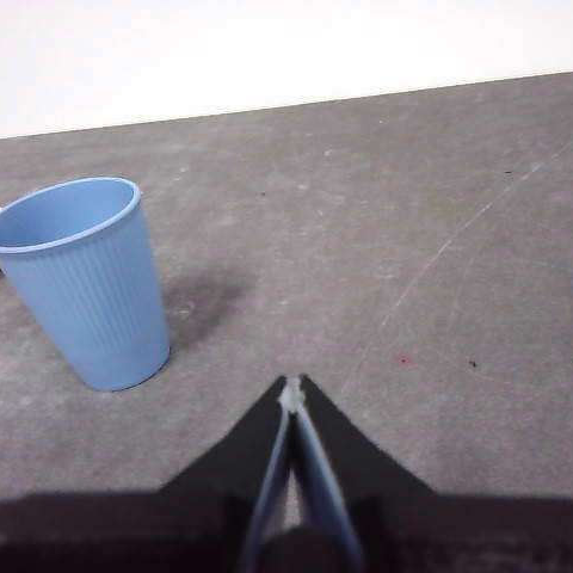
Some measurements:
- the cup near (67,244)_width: 7.2 centimetres
